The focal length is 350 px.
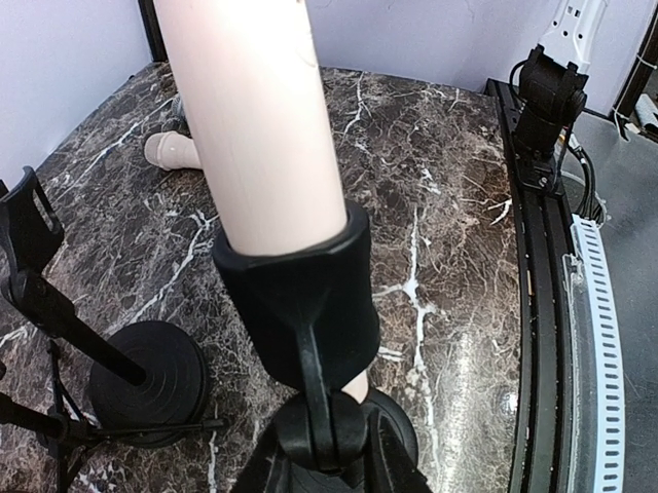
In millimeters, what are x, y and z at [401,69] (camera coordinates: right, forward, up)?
(157, 615, 348)

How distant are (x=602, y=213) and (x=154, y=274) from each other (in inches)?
21.67

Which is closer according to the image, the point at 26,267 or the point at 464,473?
the point at 26,267

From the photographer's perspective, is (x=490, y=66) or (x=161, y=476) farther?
(x=490, y=66)

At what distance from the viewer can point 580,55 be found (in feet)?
0.92

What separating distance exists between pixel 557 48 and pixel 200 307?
18.85 inches

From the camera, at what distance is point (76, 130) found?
0.50 meters

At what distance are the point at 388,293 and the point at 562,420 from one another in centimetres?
20.1

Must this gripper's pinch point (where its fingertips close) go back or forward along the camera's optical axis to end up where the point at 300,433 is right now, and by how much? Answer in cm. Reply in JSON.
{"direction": "back", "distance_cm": 1.8}

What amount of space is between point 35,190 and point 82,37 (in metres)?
0.57

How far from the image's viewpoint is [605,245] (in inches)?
13.20

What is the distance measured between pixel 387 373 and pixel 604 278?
278 millimetres

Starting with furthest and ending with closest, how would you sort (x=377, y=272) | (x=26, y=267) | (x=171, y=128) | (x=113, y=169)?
(x=171, y=128), (x=113, y=169), (x=377, y=272), (x=26, y=267)

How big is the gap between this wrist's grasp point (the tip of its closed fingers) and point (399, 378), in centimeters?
19.0

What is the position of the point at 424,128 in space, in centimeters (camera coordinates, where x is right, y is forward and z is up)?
(14.5, 46.1, 16.6)

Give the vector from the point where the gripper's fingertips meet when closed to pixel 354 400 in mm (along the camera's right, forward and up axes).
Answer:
(6, -10, 16)

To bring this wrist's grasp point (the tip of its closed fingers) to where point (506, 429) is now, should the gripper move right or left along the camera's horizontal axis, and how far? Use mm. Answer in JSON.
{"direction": "right", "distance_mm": 148}

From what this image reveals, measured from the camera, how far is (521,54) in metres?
0.52

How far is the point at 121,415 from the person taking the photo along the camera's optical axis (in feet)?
0.74

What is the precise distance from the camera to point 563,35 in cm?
28.6

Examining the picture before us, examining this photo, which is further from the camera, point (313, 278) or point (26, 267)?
point (26, 267)

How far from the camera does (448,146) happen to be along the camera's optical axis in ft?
1.44

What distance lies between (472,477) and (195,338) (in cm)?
25.5

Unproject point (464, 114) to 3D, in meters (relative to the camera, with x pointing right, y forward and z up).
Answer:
(0.222, 0.489, 0.207)

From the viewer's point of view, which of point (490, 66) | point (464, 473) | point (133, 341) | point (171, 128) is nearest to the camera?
point (464, 473)

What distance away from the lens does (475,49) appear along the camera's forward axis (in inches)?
21.34

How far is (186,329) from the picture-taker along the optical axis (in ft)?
0.96
